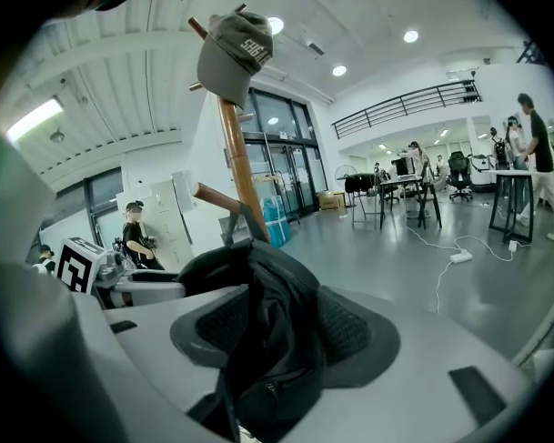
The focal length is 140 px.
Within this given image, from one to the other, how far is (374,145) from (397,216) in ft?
13.202

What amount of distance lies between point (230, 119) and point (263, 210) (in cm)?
204.1

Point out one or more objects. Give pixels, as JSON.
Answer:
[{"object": "backpack", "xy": [260, 321]}]

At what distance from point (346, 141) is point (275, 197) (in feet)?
15.707

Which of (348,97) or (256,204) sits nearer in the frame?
(256,204)

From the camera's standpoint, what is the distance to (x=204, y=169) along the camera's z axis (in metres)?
2.372

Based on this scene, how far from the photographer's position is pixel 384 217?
2.329 metres

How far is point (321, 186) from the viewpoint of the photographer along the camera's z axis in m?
4.969

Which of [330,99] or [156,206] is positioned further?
[330,99]

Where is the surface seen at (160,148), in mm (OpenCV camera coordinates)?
(-2111, -1299, 1871)

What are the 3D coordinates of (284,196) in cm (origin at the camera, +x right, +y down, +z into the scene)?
(20.6, -69.7, 384.0)

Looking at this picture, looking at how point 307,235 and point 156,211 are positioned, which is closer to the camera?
point 156,211

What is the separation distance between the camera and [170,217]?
173.0 centimetres

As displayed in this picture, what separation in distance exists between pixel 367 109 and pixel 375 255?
5.619 meters

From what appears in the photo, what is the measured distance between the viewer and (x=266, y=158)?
3549 mm

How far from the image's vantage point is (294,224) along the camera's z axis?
372.9 cm

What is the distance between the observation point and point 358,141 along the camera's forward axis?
14.516 feet

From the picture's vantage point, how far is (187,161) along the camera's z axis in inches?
86.15
